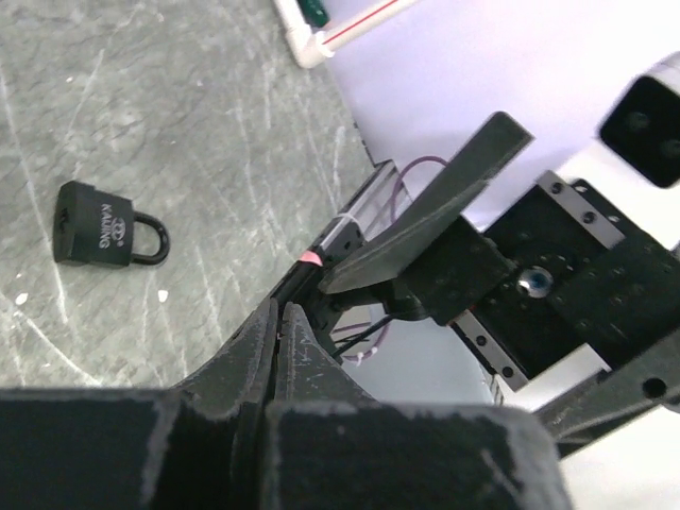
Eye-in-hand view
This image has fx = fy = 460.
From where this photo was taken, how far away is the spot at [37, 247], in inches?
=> Maybe 12 in.
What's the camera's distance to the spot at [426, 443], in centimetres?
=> 3 cm or so.
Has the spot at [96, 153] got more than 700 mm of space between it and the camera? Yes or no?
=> No.
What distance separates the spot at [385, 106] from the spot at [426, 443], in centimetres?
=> My estimate is 73 cm.
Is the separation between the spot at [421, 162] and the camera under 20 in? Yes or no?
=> No.
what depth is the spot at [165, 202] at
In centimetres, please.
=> 39 cm, roughly.
